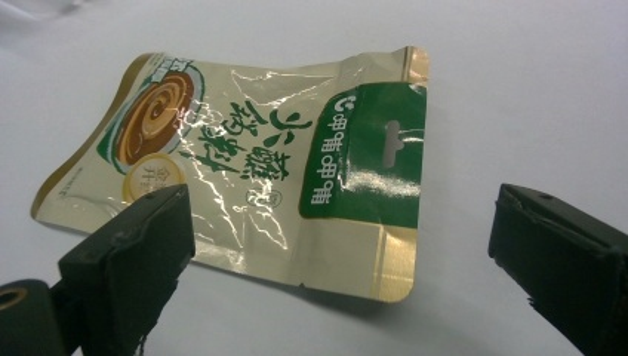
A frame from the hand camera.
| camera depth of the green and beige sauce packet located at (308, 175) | 14.5 centimeters |
